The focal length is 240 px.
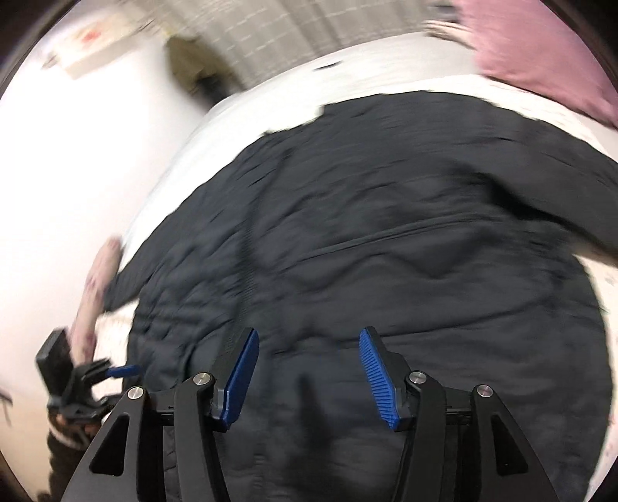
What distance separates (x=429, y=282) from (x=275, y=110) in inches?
26.94

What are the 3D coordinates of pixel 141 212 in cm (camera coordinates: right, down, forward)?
(-73.5, -24.9, 82.9)

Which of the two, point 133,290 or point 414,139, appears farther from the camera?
point 133,290

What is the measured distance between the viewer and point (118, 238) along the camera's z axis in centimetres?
67.9

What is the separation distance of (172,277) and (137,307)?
14.2 cm

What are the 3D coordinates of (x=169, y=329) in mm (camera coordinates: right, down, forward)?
(-186, 79, 267)

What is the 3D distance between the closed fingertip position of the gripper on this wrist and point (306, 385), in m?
0.058

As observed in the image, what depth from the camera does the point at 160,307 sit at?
32.2cm

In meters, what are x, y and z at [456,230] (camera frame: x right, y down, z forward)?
(0.114, -0.031, 0.160)

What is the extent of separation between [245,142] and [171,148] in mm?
1596

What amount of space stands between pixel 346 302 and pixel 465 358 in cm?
9.7

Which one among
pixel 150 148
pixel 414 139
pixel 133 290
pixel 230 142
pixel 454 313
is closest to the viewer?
pixel 454 313

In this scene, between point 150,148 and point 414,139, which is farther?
point 150,148

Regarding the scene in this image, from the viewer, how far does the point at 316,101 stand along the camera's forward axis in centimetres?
49.2

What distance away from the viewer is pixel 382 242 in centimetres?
19.0

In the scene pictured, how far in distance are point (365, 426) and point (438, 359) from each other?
63 millimetres

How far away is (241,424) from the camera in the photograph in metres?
0.167

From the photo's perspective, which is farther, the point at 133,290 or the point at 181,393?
the point at 133,290

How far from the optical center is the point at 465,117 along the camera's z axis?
0.179 meters

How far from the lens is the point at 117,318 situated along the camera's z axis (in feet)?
1.464

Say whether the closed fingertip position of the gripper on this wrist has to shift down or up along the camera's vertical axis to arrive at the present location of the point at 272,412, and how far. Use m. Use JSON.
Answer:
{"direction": "down", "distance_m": 0.075}

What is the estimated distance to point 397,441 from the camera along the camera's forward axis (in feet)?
0.369

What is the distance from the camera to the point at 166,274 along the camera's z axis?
1.142 ft

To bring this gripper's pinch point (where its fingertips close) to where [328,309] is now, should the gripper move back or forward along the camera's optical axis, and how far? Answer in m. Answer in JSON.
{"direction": "forward", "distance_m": 0.056}

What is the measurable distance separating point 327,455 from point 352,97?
0.581m

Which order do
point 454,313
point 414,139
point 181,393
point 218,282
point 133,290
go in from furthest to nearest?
point 133,290 → point 218,282 → point 414,139 → point 454,313 → point 181,393

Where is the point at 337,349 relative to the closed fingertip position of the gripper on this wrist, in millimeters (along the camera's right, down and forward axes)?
(18, 21, 35)
